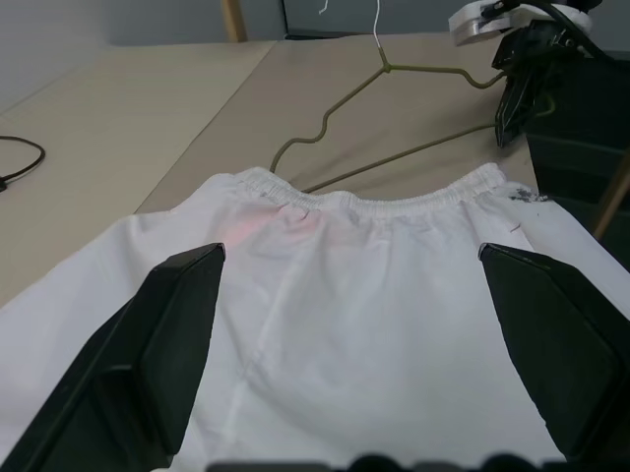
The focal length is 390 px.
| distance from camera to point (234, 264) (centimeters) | 28.8 |
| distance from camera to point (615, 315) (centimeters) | 6.6 |
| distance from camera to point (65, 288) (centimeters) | 29.0 |
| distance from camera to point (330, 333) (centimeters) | 24.7 |
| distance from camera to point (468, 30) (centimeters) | 32.9 |
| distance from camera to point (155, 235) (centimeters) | 32.0 |
